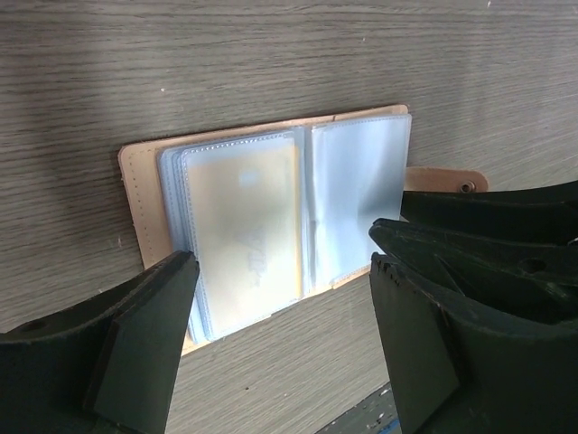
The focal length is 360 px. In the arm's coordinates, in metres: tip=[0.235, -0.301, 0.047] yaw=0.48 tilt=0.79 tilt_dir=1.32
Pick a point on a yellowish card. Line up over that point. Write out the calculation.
Yellowish card: pixel (245, 227)
Spot straight below the gripper: (249, 241)
Gap right in the image ~ -0.003 m
Gap up in the image ~ 0.008 m
Image right, in the arm's axes = (cos(yaw), sin(yaw)) = (cos(0.48), sin(0.48)) = (0.887, 0.462)
Image up, in the arm's axes = (-sin(yaw), cos(yaw)) = (-0.462, 0.887)
Move = gap right * image right + gap up * image up = -0.003 * (0.887, 0.462) + 0.008 * (-0.462, 0.887) = (-0.006, 0.006) m
Target = tip + move = (0.235, -0.301) + (-0.006, 0.006) = (0.229, -0.295) m
Distance to move = sqrt((-0.006)**2 + 0.006**2) = 0.008 m
Lined up already (within 0.02 m)? 0.008 < 0.02, so yes
